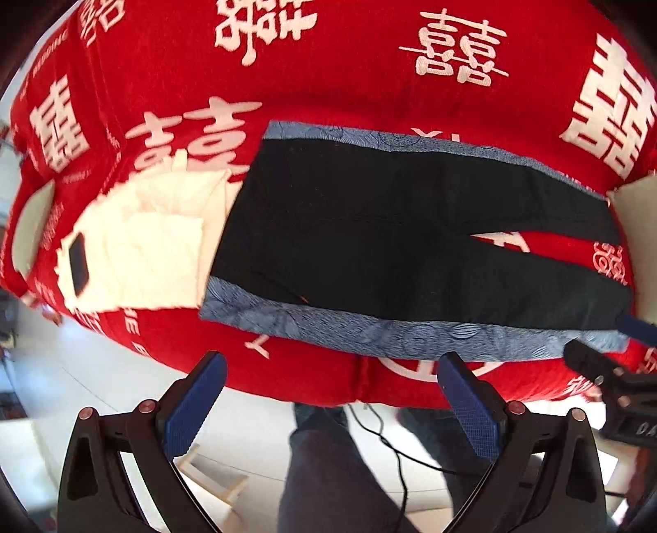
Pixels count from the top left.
### Work out how far the point at column 451, row 161 is from the camera's viewpoint. In millimeters, please.
Around 416 millimetres

### Depth of the point at column 325, row 199 from the viewer? In millimeters, please.
Around 417 millimetres

### depth from camera for the point at column 344, row 169
In millimeters, please.
Around 434 millimetres

### Which is nearest the camera out of the point at column 484, row 301 and the point at column 212, row 96?
The point at column 484, row 301

### Does the point at column 203, row 128 fall at a range of less than 900 millimetres from the camera? (Y/N)
Y

### Looking at this photo, what's the depth of the point at column 159, row 354? In millimeters, please.
Around 402 millimetres

### What is the Euclidean distance between the point at column 484, row 301 and the point at column 344, row 169? In millimeters, please.
Around 328 millimetres

